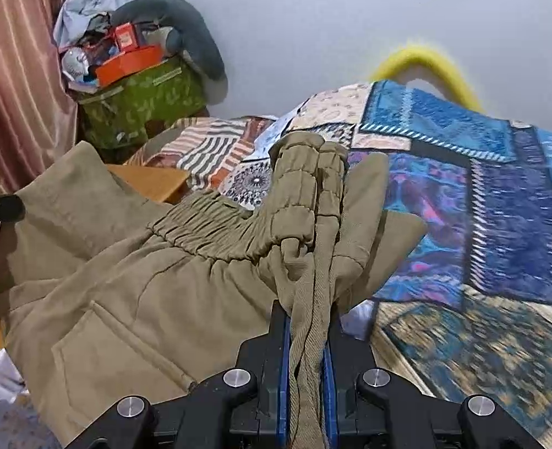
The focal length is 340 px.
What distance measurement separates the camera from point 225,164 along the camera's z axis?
30.94 inches

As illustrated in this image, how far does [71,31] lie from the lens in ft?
4.234

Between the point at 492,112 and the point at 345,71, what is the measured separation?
0.599 meters

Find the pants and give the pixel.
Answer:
[156,304]

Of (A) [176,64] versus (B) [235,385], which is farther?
(A) [176,64]

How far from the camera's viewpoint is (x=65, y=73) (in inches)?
50.44

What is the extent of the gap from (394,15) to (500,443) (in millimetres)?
1298

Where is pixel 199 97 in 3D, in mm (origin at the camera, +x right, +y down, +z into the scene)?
(-370, -602, 1513)

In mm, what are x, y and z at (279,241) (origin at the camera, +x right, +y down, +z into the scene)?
(1, 7, 130)

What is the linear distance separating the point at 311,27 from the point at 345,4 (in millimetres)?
168

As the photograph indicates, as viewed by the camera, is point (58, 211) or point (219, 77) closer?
point (58, 211)

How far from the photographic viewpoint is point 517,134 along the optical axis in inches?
17.37

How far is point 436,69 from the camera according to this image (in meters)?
1.053

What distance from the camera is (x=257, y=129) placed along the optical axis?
0.832 meters

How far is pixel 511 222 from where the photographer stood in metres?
0.345

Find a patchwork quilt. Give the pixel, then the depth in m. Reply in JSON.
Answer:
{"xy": [529, 249], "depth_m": 0.304}

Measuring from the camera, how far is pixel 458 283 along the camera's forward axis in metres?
0.288

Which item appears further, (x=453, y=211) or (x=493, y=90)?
(x=493, y=90)

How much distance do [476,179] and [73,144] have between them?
152.9 cm
